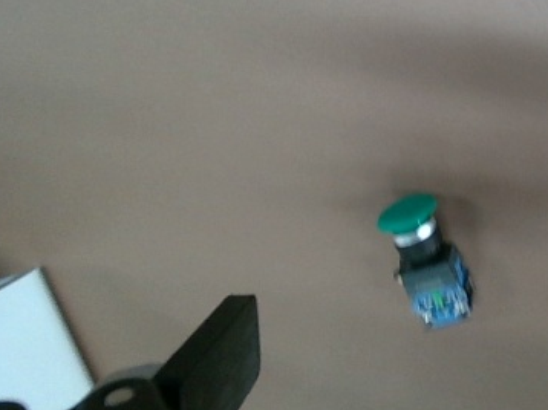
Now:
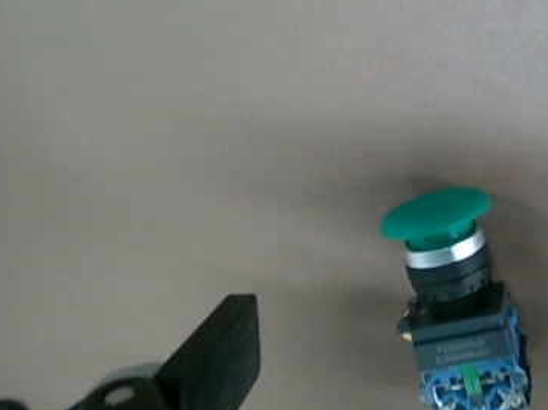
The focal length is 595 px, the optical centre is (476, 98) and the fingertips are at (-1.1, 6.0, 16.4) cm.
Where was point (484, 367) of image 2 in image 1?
[443, 292]
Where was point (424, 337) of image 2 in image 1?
[408, 279]
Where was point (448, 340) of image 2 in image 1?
[421, 280]
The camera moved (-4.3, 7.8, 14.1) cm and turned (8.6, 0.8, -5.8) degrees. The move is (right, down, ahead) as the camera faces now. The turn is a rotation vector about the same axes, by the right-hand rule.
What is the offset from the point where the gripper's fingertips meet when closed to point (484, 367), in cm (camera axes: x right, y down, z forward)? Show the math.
Match in image 1: (443, 292)
Lens distortion: small
Corrected for the turn = (443, 292) rotated by (-8.6, -0.8, 5.8) degrees = (407, 392)
Parallax in x = 407 − 484 = -77 px
Pixels from centre = 407 − 476 = -69 px
Depth = (focal length × move right − pixels from centre × move ahead) / parallax = (595 × (-4.3) − (-69) × 14.1) / (-77) = (-2558.5 − (-972.9)) / (-77) = -1585.6 / (-77) = 20.6 cm
Right of the camera = (x − centre x) × depth / focal length = (484 − 476) × 20.6 / 595 = 0.3 cm
Down from the camera = (y − centre y) × depth / focal length = (367 − 98) × 20.6 / 595 = 9.3 cm
From the fingertips = (right, down, depth) − fingertips = (0.3, 9.3, 20.6) − (-1.1, 6.0, 16.4) = (1.4, 3.3, 4.2) cm
Is that point where the fingertips would close? no
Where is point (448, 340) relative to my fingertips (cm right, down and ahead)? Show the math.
Match in image 1: (421, 280)
Lens distortion: small
Corrected for the turn = (421, 280) rotated by (-8.6, -0.8, 5.8) degrees = (385, 376)
Parallax in x = 385 − 448 = -63 px
Pixels from centre = 385 − 476 = -91 px
Depth = (focal length × move right − pixels from centre × move ahead) / parallax = (595 × (-4.3) − (-91) × 14.1) / (-63) = (-2558.5 − (-1283.1)) / (-63) = -1275.4 / (-63) = 20.2 cm
Right of the camera = (x − centre x) × depth / focal length = (448 − 476) × 20.2 / 595 = -1.0 cm
Down from the camera = (y − centre y) × depth / focal length = (340 − 98) × 20.2 / 595 = 8.2 cm
From the fingertips = (right, down, depth) − fingertips = (-1.0, 8.2, 20.2) − (-1.1, 6.0, 16.4) = (0.1, 2.2, 3.8) cm
Is that point where the fingertips would close? no
